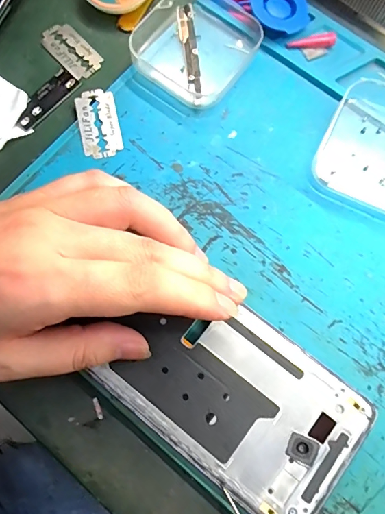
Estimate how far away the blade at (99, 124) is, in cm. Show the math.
Edges: (92, 89), (106, 157)
Actual size ≈ 3.9 cm
Apparent size = √((106 − 92)² + (157 − 89)²) = 69 px
Focal length ≈ 390 px
Distance = focal length × actual size ÷ apparent size = 390 × 3.9 ÷ 69 = 22.0 cm
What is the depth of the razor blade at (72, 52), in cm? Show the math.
Edges: (49, 28), (94, 73)
Actual size ≈ 3.8 cm
Apparent size = √((94 − 49)² + (73 − 28)²) = 64 px
Distance = focal length × actual size ÷ apparent size = 390 × 3.8 ÷ 64 = 23.2 cm
